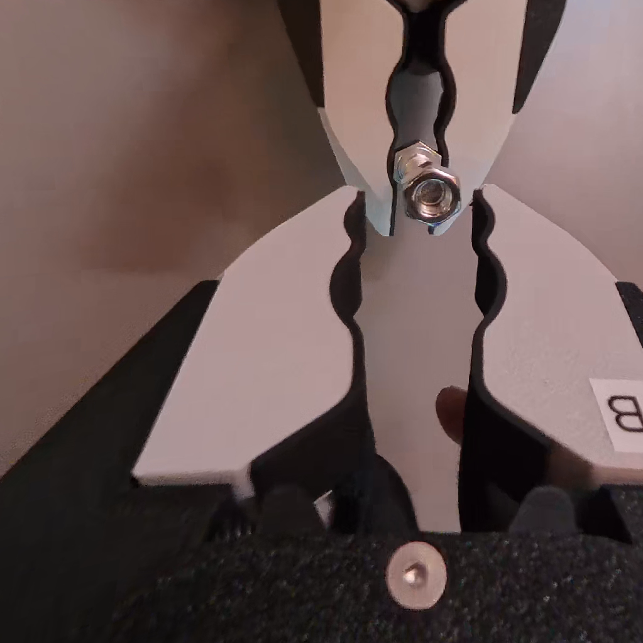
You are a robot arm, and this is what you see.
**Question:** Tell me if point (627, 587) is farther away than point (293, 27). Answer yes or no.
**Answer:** no

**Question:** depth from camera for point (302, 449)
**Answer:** Measured from the camera, point (302, 449) is 7.3 centimeters away.

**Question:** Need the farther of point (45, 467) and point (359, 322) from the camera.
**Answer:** Comparing point (359, 322) and point (45, 467), the more distant object is point (359, 322).

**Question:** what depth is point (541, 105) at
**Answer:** Point (541, 105) has a depth from the camera of 22.3 centimeters.

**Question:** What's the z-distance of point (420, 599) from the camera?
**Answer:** The distance from the camera to point (420, 599) is 5.8 centimeters.

